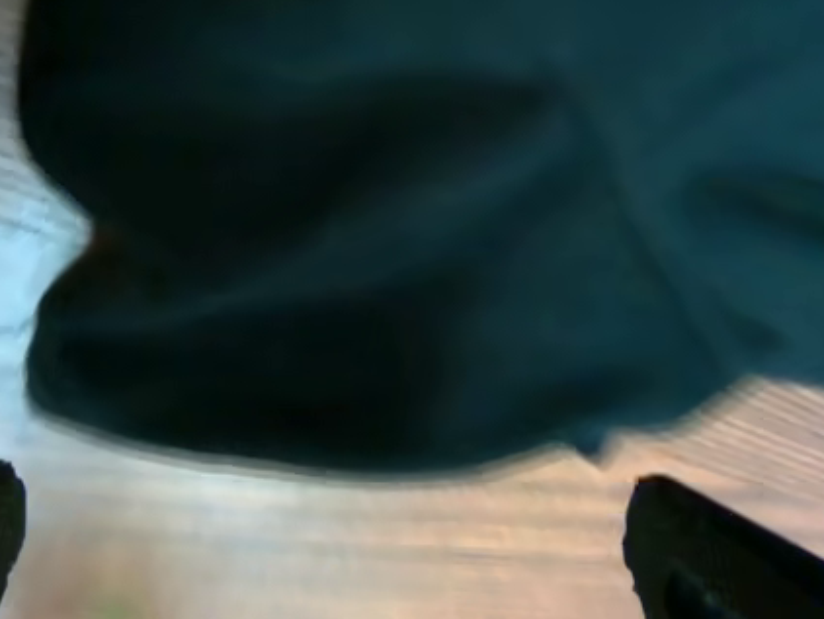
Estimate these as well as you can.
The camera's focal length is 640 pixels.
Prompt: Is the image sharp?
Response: No, it's quite blurry.

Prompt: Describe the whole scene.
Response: A rumpled dark teal cloth fills most of the upper part of the view, resting on a pale brown surface with a wood-like grain. Black shapes that look like gripper fingers poke in at the lower left and lower right. A pale bluish patch shows on the surface at the left.

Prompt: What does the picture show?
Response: A piece of dark, bluish-green fabric lies on a light, wood-like surface, with dark gripper tips at the lower edges.

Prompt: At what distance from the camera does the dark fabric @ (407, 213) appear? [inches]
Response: 5.2 inches

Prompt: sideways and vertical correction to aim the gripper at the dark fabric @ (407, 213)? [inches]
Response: 0.7 inches to the right; 1.0 inches up

